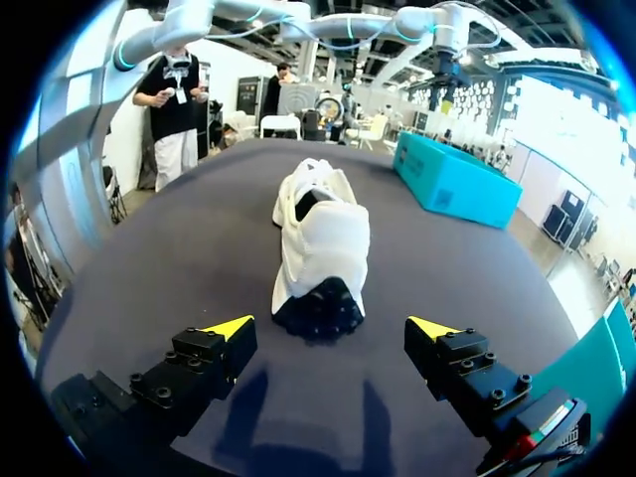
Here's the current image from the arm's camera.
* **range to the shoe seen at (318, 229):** 0.4 feet
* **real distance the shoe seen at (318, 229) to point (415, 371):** 0.5 feet
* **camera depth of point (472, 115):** 14.7 feet
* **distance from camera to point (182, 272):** 0.7 feet
